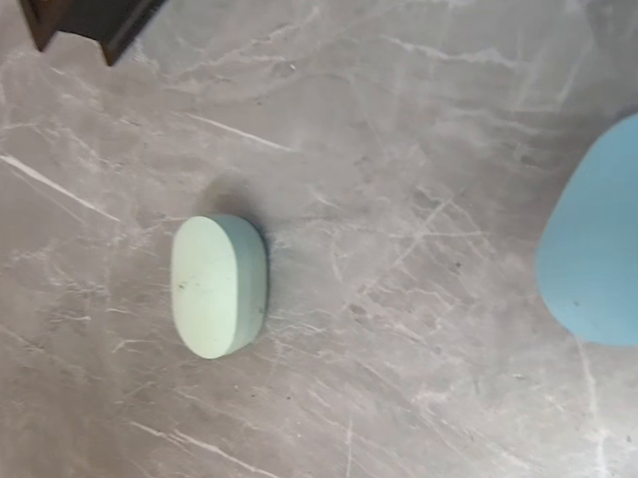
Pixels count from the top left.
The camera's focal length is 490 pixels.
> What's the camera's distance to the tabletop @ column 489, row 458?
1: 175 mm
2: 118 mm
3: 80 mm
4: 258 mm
1
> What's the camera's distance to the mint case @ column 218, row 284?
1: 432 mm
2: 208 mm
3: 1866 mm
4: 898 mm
2
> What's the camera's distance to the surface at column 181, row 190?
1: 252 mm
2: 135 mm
1
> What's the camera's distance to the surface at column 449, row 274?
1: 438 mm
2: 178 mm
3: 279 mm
2
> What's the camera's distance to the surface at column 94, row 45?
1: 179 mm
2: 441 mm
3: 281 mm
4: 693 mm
3
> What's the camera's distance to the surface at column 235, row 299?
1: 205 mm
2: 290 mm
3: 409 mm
1
